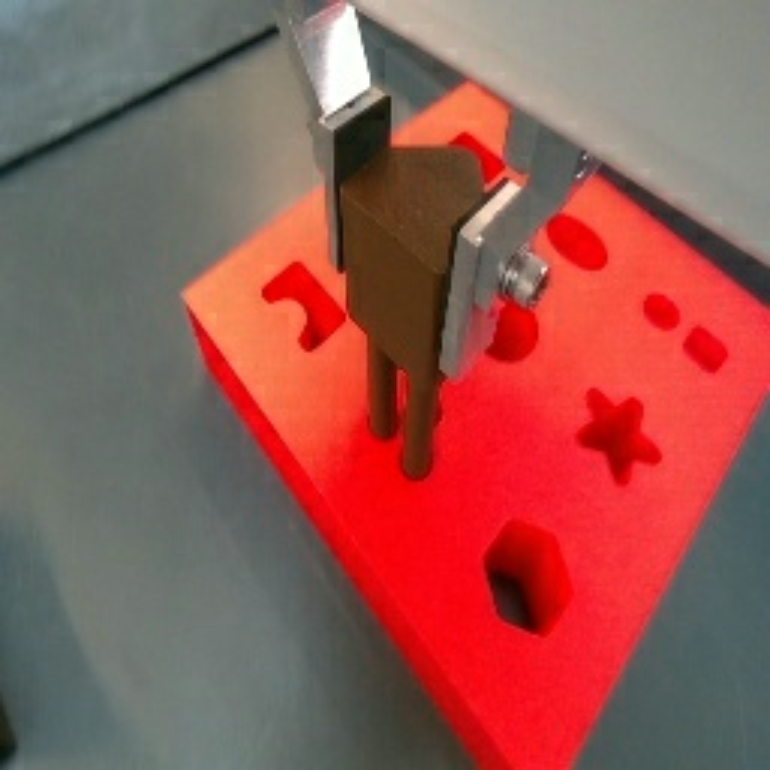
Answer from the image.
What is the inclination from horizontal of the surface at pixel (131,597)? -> 0 degrees
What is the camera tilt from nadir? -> 33 degrees
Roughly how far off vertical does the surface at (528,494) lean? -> 89 degrees
